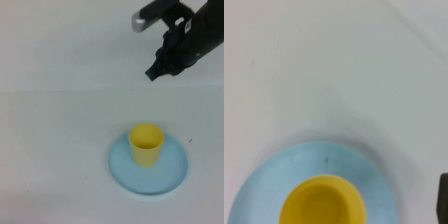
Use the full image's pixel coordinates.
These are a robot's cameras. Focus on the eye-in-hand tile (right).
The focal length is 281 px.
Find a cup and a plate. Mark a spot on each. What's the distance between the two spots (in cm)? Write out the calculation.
Cup: at (322, 200), depth ≈ 32.5 cm
Plate: at (264, 186), depth ≈ 32.5 cm
Difference across the image ≈ 6.8 cm
Depth difference = 32.5 - 32.5 = 0.0 cm
Distance = √(difference across the image² + depth difference²) = √(6.8² + 0.0²) = 6.8 cm
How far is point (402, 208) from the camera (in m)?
0.342
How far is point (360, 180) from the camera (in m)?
0.342
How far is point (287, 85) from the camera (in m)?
0.344
